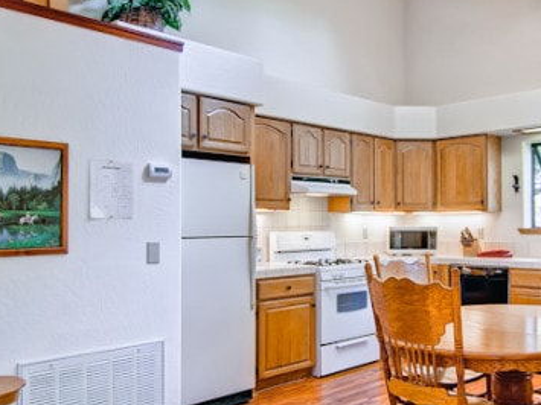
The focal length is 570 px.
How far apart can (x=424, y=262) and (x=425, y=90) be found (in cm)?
323

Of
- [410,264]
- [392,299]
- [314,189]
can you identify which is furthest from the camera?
[314,189]

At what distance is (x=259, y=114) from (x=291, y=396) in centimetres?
213

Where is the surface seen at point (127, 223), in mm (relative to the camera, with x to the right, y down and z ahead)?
(-708, 107, 3064)

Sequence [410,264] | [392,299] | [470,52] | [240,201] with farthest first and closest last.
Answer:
[470,52] → [240,201] → [410,264] → [392,299]

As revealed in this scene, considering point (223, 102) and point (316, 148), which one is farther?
point (316, 148)

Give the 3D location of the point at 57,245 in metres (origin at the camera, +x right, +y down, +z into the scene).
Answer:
(-0.96, 0.20, 2.83)

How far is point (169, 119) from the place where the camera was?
326 centimetres

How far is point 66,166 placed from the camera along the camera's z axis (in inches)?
113

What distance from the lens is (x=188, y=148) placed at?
388cm

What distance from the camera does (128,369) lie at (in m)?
3.00

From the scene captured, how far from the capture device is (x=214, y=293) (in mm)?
3889

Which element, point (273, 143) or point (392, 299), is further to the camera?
point (273, 143)

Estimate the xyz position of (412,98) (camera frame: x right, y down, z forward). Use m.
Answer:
(1.58, -1.16, 6.23)

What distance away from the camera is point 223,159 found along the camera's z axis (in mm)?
4135

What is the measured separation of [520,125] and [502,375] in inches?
117

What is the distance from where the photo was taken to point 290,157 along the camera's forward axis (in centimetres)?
473

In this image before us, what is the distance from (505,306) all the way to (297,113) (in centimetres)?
239

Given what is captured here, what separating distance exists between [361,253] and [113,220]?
312 cm

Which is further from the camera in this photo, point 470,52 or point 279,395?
point 470,52

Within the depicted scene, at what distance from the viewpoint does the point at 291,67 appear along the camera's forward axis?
5.22m

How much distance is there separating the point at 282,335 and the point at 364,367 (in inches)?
35.9

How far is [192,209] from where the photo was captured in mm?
3823
